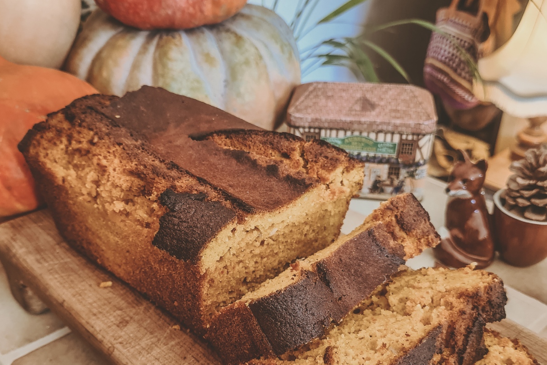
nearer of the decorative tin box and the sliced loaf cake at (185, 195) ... The sliced loaf cake.
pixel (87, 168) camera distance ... 45.4cm.
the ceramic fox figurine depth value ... 51.4cm.
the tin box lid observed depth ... 56.9cm.
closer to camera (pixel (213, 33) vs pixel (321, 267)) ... Pixel (321, 267).
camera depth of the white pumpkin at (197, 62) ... 56.7cm.
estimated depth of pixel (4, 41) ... 55.2cm.
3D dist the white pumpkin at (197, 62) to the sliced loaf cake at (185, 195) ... 19.6cm.
